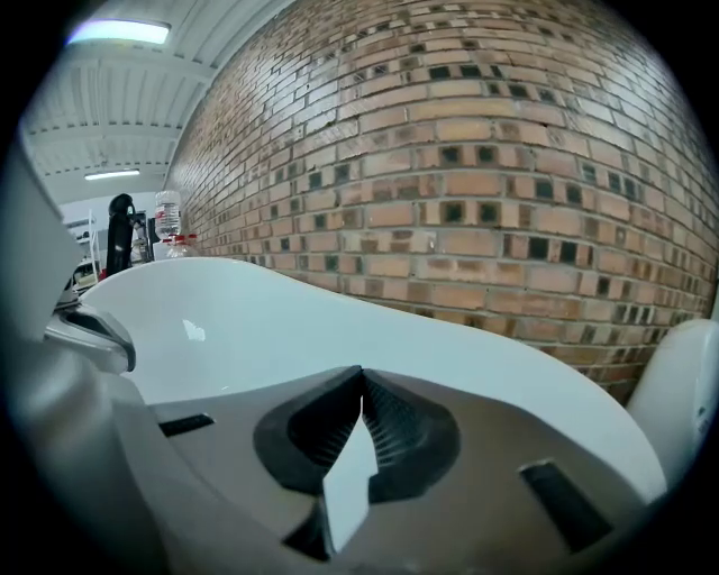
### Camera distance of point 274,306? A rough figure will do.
52 centimeters

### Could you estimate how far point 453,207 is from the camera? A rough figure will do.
30 centimeters

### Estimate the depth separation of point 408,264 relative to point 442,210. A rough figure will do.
6 centimeters

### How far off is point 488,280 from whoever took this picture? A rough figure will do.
30 centimeters

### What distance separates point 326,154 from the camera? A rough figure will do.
39 centimeters

